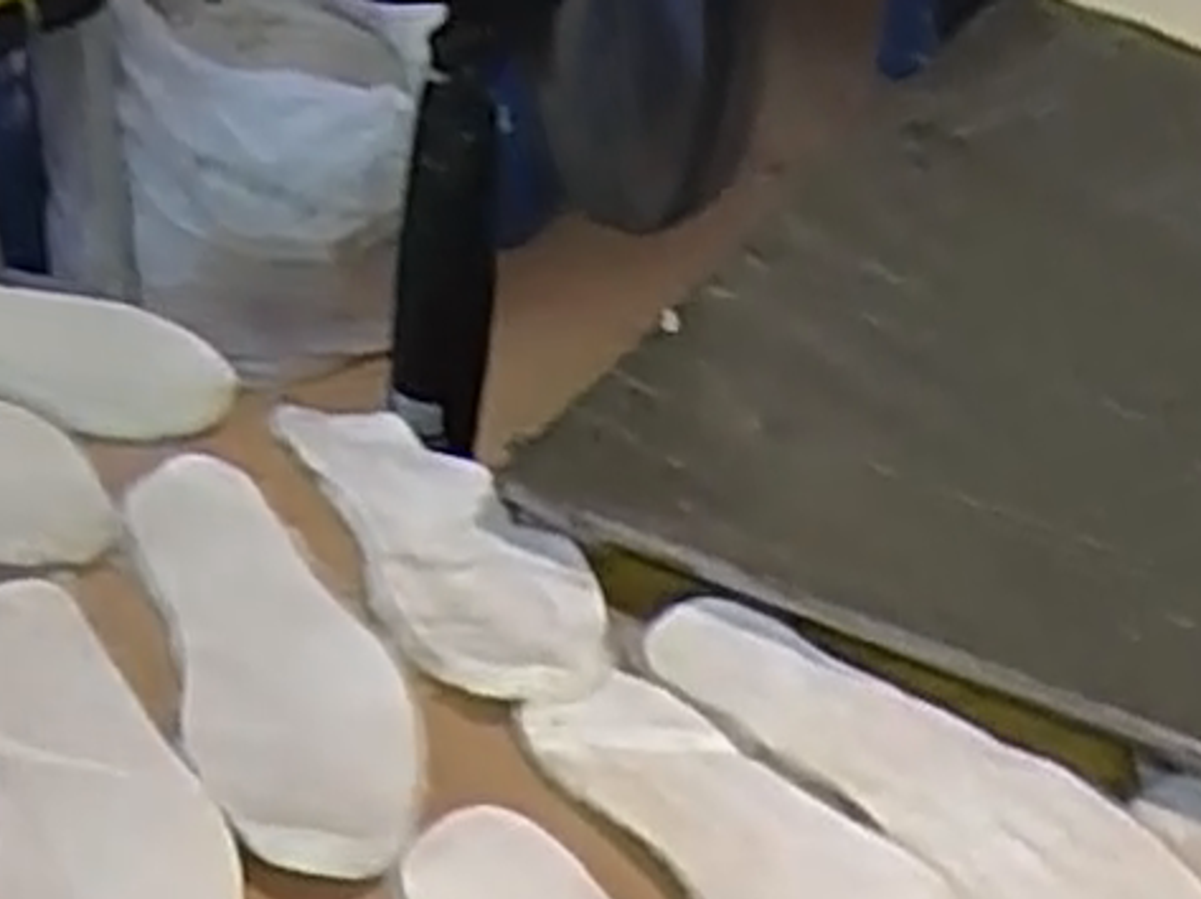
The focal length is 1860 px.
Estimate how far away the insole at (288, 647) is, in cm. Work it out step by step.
Endpoints: (135, 483), (393, 862)
Actual size ~ 20.7 cm
Apparent size = sqrt((393 - 135)**2 + (862 - 483)**2) = 458 px
Depth = focal length * actual size / apparent size = 1860 * 20.7 / 458 = 84.1 cm
